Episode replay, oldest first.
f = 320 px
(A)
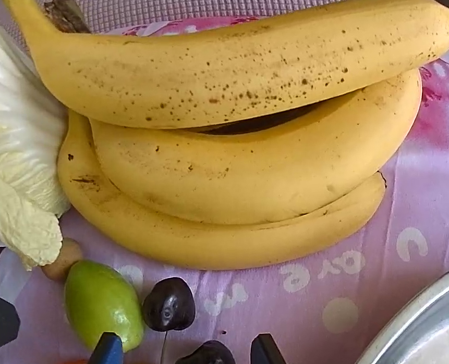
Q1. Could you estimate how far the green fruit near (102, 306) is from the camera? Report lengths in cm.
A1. 13.7 cm

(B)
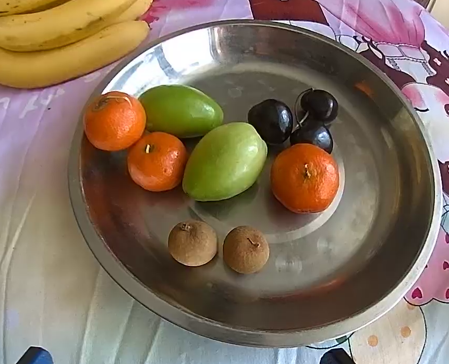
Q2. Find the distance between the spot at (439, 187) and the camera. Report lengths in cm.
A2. 17.5 cm

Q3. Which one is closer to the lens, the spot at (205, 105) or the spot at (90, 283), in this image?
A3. the spot at (90, 283)

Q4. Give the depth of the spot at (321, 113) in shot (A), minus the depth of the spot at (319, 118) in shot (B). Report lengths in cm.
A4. -9.0 cm

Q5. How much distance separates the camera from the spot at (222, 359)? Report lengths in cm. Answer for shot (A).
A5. 13.3 cm

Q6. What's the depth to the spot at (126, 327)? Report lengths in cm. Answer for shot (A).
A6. 13.7 cm

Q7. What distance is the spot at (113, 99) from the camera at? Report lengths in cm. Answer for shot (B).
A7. 17.7 cm

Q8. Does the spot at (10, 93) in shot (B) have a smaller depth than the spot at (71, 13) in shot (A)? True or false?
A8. false

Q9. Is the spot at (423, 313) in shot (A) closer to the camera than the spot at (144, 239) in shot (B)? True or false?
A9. true

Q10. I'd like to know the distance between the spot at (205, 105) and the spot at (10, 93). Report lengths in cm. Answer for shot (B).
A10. 20.2 cm

